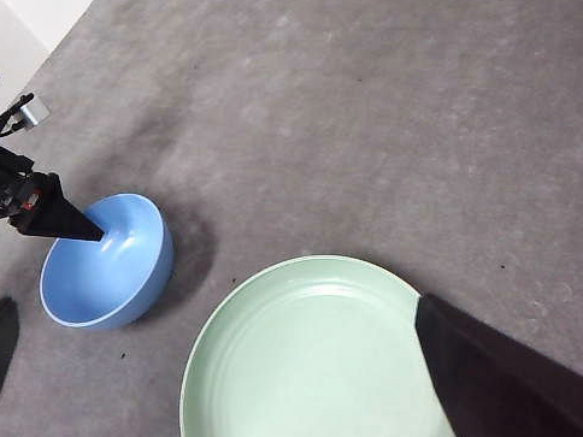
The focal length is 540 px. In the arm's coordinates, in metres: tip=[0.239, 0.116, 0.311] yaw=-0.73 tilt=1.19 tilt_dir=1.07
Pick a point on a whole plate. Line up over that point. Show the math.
Whole plate: at (307, 377)
Where the gripper would land: below the image
Offset right in the image ≈ -0.074 m
Offset up in the image ≈ 0.108 m
Image right, in the arm's axes = (cos(yaw), sin(yaw)) = (cos(-0.73), sin(-0.73)) = (0.745, -0.667)
Image up, in the arm's axes = (-sin(yaw), cos(yaw)) = (0.667, 0.745)
Move = offset right × image right + offset up × image up = -0.074 × (0.745, -0.667) + 0.108 × (0.667, 0.745) = (0.017, 0.130) m
New position = tip + move = (0.239, 0.116) + (0.017, 0.130) = (0.256, 0.246) m
Distance to move = √(0.017² + 0.130²) = 0.131 m
Lined up already (within 0.02 m)? 0.131 ≥ 0.02, so no
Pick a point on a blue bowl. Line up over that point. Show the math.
Blue bowl: at (99, 285)
Where the gripper would land: below the image
Offset right in the image ≈ -0.268 m
Offset up in the image ≈ 0.230 m
Image right, in the arm's axes = (cos(yaw), sin(yaw)) = (cos(-0.73), sin(-0.73)) = (0.745, -0.667)
Image up, in the arm's axes = (-sin(yaw), cos(yaw)) = (0.667, 0.745)
Move = offset right × image right + offset up × image up = -0.268 × (0.745, -0.667) + 0.230 × (0.667, 0.745) = (-0.046, 0.350) m
New position = tip + move = (0.239, 0.116) + (-0.046, 0.350) = (0.193, 0.466) m
Distance to move = √((-0.046)² + 0.350²) = 0.353 m
Lined up already (within 0.02 m)? 0.353 ≥ 0.02, so no
